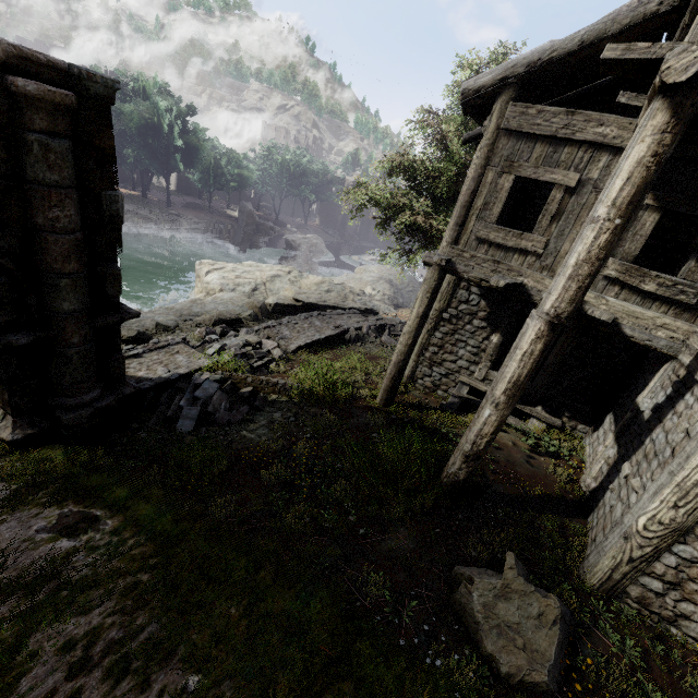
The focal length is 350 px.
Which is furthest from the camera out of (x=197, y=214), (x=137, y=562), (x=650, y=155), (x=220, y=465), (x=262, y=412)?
(x=197, y=214)

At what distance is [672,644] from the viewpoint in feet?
14.4

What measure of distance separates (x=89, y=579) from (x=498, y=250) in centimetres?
817

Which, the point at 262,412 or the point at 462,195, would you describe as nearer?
the point at 462,195

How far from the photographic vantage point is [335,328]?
50.3 feet

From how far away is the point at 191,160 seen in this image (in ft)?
135

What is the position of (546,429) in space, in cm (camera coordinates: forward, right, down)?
(912, 517, 209)

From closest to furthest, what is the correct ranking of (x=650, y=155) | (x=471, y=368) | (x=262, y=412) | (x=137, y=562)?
1. (x=650, y=155)
2. (x=137, y=562)
3. (x=262, y=412)
4. (x=471, y=368)

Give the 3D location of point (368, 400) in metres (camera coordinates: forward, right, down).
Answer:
(9.49, 0.52, 1.41)

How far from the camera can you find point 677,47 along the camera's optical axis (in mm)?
3336

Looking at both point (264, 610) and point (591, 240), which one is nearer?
point (264, 610)

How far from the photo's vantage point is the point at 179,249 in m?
33.3

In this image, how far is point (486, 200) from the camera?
7062mm

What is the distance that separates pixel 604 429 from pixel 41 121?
11272 mm

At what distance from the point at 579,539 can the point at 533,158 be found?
6.66m

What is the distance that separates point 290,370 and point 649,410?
862 cm

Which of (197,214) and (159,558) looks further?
(197,214)

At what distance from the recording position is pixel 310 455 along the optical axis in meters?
6.95

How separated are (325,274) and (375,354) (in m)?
31.4

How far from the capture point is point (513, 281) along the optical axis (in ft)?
22.0

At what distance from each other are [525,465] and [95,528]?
7.78 metres

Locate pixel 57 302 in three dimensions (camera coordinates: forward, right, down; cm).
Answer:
(551, -460, -73)

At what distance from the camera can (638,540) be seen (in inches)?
176
